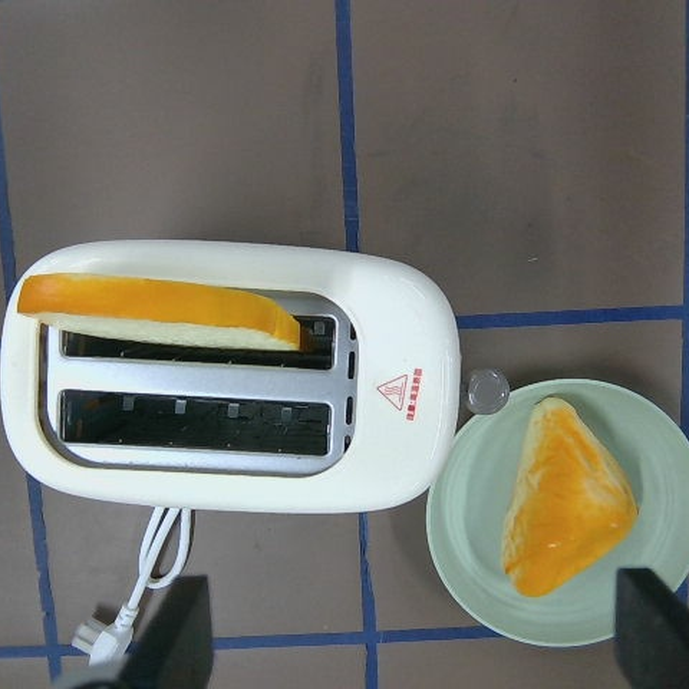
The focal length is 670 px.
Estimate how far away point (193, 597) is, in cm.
13.3
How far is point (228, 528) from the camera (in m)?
0.50
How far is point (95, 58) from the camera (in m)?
0.46
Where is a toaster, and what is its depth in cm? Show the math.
Location: (338, 427)
Edge pixels: (0, 365), (458, 386)
Apparent span = √((458 - 0)² + (386 - 365)²) = 458 px
Actual span ≈ 22.0 cm
Depth = focal length × actual span / apparent span = 670 × 22.0 / 458 = 32.2 cm
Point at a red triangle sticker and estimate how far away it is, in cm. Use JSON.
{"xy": [392, 391], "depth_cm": 31.7}
